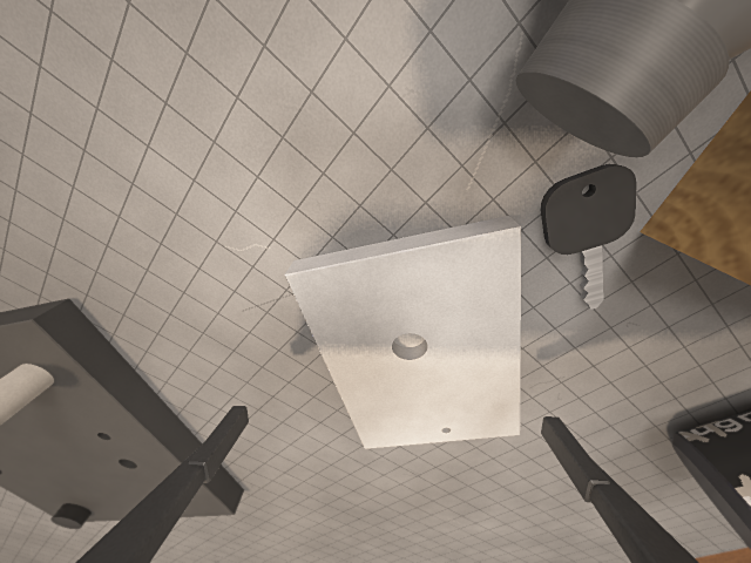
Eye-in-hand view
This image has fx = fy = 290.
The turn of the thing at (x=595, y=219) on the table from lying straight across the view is 67 deg.
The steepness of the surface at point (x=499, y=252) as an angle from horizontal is 0 deg.
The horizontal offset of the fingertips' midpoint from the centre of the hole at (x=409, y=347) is 1.5 centimetres.
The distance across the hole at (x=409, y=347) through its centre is 1.4 centimetres.
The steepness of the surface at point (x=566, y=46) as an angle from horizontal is 62 deg.
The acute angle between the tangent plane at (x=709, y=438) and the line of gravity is 33 deg.
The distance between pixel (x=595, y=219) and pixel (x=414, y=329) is 7.1 centimetres.
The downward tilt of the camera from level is 59 deg.
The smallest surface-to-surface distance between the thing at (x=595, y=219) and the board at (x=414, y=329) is 1.0 centimetres.
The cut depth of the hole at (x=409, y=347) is 0.7 centimetres.
